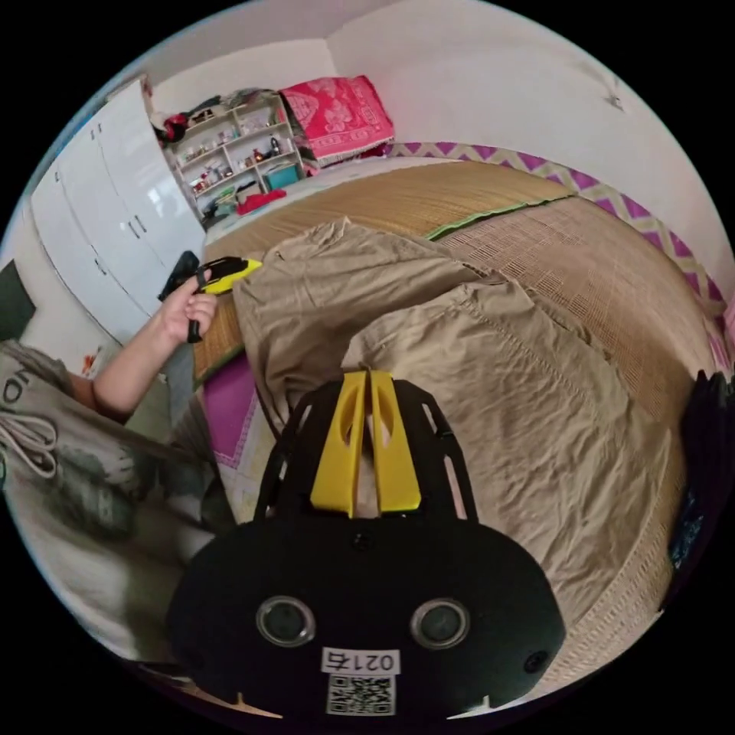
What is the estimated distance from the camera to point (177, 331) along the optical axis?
1.596 ft

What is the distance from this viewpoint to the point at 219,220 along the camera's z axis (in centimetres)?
223.4

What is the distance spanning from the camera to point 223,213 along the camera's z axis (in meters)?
2.29

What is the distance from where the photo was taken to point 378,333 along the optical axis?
12.47 inches

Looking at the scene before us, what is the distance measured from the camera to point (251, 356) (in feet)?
1.26

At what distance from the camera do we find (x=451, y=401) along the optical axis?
0.30m

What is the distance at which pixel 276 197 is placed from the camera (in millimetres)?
1851
